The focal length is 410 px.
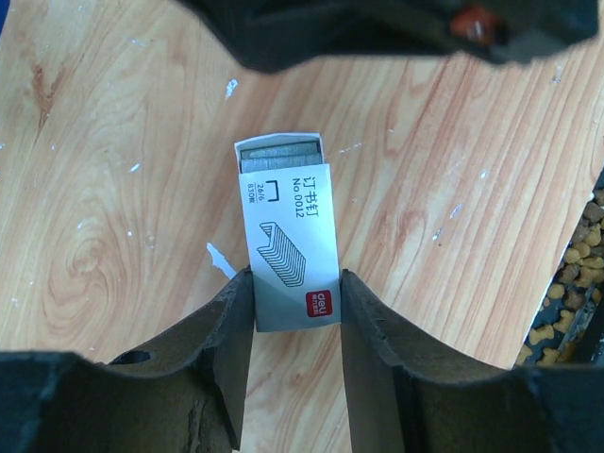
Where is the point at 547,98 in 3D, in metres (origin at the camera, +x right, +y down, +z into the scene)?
(0.089, -0.046, 0.146)

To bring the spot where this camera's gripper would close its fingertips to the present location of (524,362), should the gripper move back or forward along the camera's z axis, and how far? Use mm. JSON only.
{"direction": "forward", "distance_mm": 23}

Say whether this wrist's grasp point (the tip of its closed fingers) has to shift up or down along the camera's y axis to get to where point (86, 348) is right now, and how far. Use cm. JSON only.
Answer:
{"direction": "down", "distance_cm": 2.9}

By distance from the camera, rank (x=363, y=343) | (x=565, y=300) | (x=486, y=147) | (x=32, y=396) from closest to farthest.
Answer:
(x=32, y=396)
(x=363, y=343)
(x=486, y=147)
(x=565, y=300)

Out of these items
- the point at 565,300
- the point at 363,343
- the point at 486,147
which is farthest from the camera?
the point at 565,300

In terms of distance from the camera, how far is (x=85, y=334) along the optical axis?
15.7 cm

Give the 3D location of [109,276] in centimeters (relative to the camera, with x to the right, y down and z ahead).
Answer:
(-7.4, 1.9, 15.5)

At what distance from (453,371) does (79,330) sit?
0.145 m

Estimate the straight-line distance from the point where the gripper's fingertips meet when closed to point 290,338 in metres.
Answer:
0.024

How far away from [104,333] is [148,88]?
94 mm

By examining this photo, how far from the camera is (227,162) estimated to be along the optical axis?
151 millimetres

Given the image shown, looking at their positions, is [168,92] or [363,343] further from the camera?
[168,92]

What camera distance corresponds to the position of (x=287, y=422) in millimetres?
156

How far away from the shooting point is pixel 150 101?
0.151 metres

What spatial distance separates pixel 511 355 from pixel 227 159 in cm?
12.9

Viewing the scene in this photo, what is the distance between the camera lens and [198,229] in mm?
153

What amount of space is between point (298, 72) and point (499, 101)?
73mm

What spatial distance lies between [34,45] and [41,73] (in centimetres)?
1.0

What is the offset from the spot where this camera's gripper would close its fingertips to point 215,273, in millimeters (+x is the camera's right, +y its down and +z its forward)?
(-32, -1, 4)

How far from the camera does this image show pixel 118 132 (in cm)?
15.2

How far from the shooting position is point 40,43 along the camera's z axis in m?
0.151

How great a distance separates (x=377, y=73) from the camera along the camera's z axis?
147 mm

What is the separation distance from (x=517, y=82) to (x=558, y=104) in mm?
17

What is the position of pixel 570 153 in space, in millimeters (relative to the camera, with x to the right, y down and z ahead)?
(97, -27, 147)

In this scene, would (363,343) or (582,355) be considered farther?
(582,355)

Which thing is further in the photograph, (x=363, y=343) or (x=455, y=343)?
(x=455, y=343)

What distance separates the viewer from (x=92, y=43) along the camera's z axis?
0.150 m
